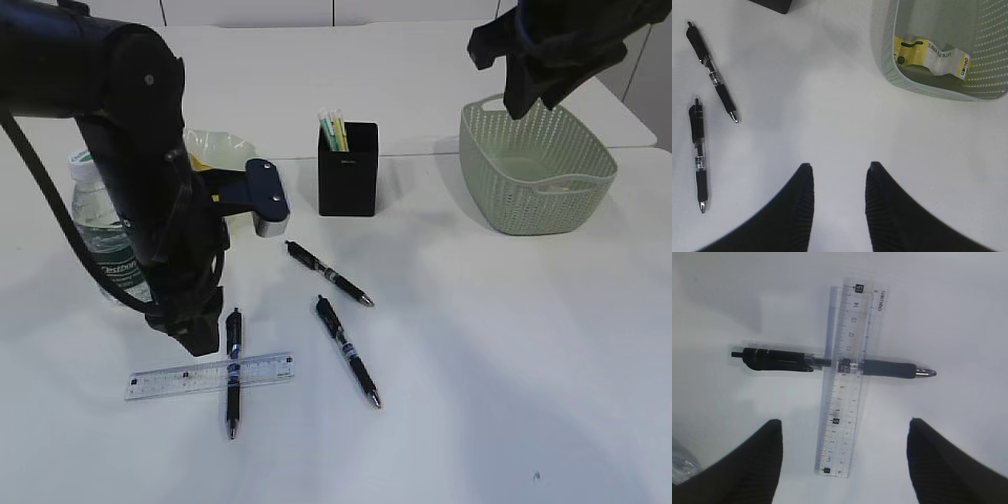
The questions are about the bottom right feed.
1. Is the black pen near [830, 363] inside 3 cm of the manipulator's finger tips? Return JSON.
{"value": false}
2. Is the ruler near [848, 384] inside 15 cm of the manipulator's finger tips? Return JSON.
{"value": true}
